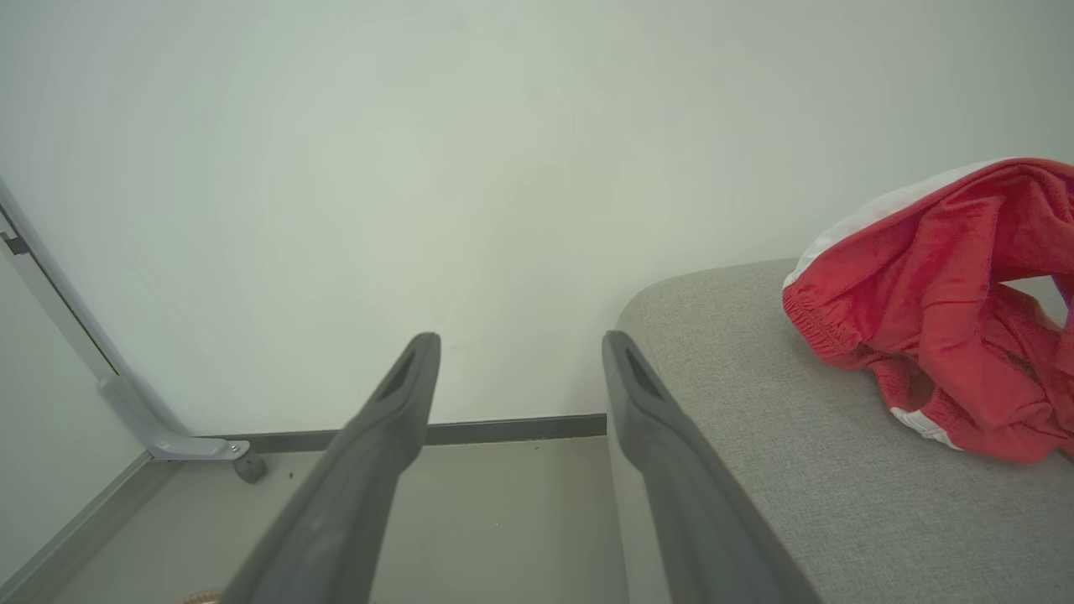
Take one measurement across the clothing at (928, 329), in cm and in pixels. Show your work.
Physical size ~ 14.3 cm
Opposite edges: (928, 180), (928, 437)
Size in the image = 437 - 180 = 257 px
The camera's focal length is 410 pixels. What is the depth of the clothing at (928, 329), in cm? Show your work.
Distance from the camera = focal length * physical size / size in the image = 410 * 14.3 / 257 = 22.8 cm
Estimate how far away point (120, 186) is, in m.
0.553
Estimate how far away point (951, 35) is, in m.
0.392
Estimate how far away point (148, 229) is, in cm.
58.5
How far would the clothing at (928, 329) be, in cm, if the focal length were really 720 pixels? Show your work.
Distance from the camera = focal length * physical size / size in the image = 720 * 14.3 / 257 = 40.1 cm
